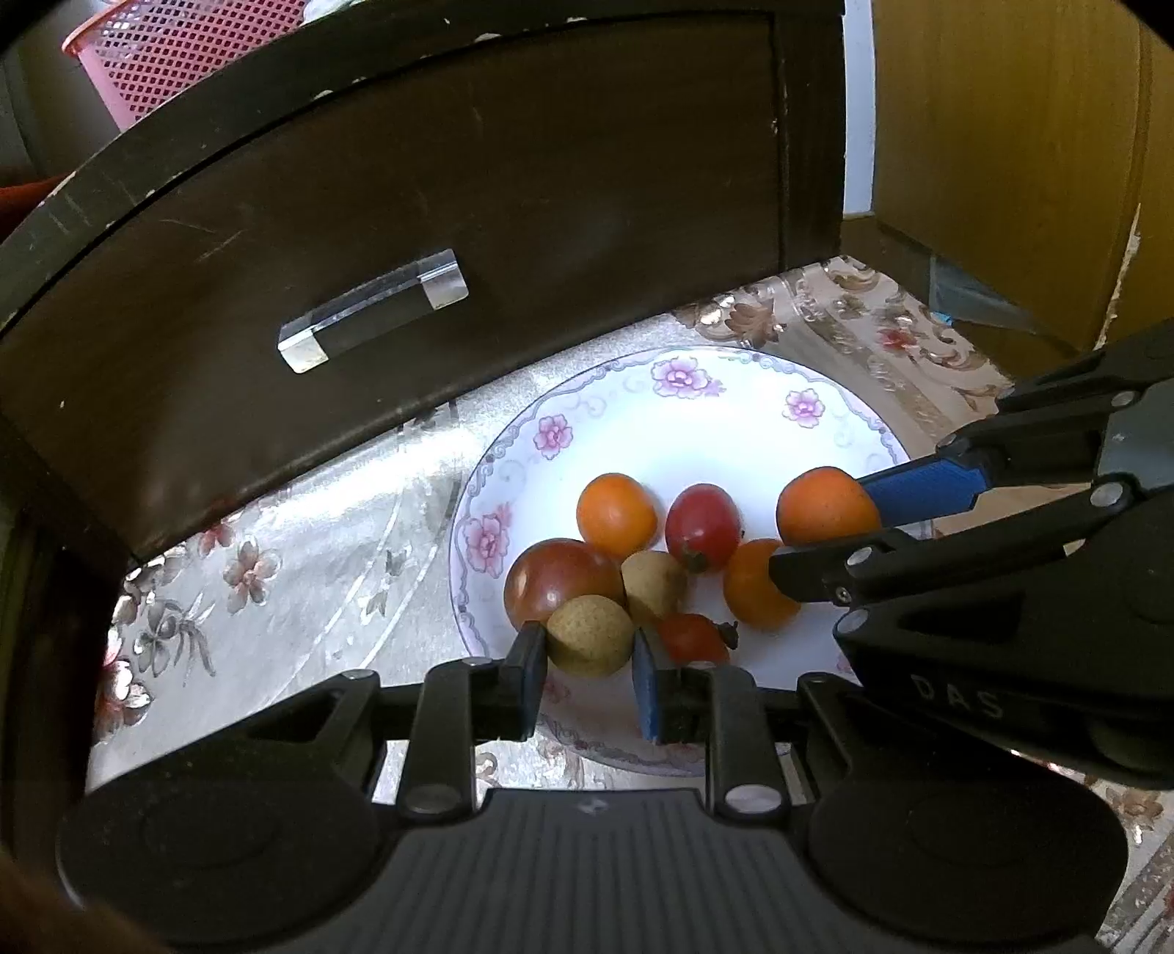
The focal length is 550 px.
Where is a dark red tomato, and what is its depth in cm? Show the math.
Location: (703, 525)
Edges: (680, 562), (726, 493)
Span in pixels = √((726 - 680)² + (562 - 493)²) = 83 px
Physical span ≈ 3.1 cm
Distance from the camera = focal length × physical span / span in pixels = 550 × 3.1 / 83 = 20.5 cm
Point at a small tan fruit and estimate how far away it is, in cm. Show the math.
Location: (588, 630)
Edges: (550, 635), (632, 635)
Span in pixels = 632 - 550 = 82 px
Physical span ≈ 2.3 cm
Distance from the camera = focal length × physical span / span in pixels = 550 × 2.3 / 82 = 15.4 cm
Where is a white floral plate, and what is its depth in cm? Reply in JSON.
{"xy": [735, 419], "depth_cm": 23.6}
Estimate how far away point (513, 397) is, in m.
0.27
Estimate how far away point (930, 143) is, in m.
0.52
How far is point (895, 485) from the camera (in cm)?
14.2
